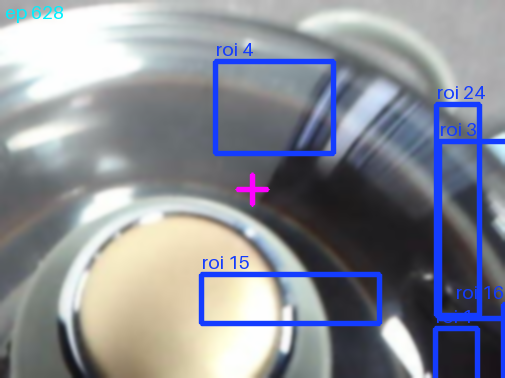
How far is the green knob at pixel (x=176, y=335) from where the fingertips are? Something like 0.9 cm.
